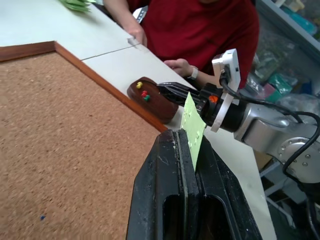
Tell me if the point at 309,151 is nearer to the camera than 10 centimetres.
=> No.
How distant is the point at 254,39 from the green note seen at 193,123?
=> 807 millimetres.
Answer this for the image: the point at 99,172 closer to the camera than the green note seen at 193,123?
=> No.
